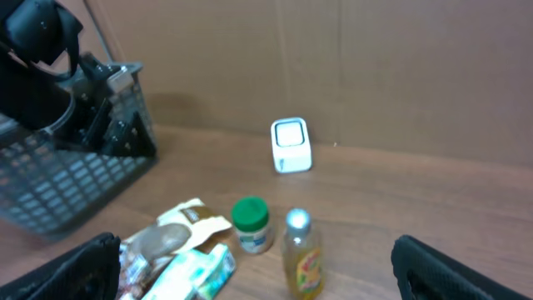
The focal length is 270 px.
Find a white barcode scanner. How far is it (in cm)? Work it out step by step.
Position in the image: (291, 145)
Edges: (288, 118), (294, 171)
Size in the image = √((294 - 288)² + (171 - 118)²) = 53 px
Actual size ≈ 14.0 cm
Distance from the camera = focal length · actual size / size in the image = 270 · 14.0 / 53 = 71.3 cm
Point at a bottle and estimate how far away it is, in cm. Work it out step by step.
Position in the image: (302, 241)
Edges: (282, 255), (321, 252)
Size in the image = √((321 - 282)² + (255 - 252)²) = 39 px
Actual size ≈ 5.4 cm
Distance from the camera = focal length · actual size / size in the image = 270 · 5.4 / 39 = 37.4 cm
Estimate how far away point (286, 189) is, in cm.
62.9
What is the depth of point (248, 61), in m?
0.738
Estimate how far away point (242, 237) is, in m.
0.472
